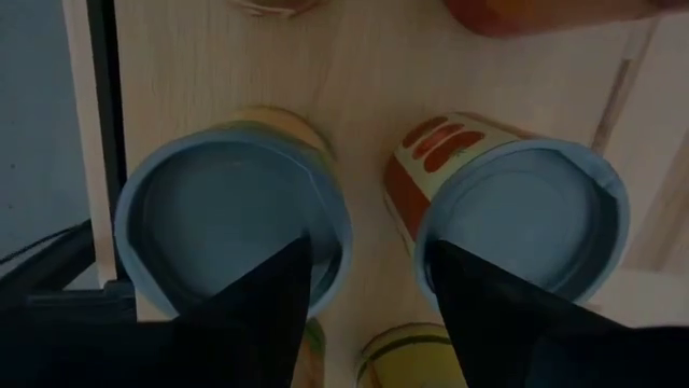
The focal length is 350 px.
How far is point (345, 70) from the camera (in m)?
0.136
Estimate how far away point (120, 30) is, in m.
0.127
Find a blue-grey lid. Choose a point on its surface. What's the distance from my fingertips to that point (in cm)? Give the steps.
Where the fingertips would meet: at (379, 258), depth ~ 11.0 cm
Blue-grey lid: at (233, 192), depth ~ 9.3 cm
Ahead = object depth - fingertip depth = 9.3 - 11.0 = -1.7 cm
Right of the fingertips ~ -4.1 cm
Down from the fingertips ~ -2.0 cm
Total distance = sqrt(ahead**2 + right**2 + down**2) = sqrt((-1.7)**2 + (-4.1)**2 + (-2.0)**2) = 4.9 cm
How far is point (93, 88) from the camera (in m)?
0.158
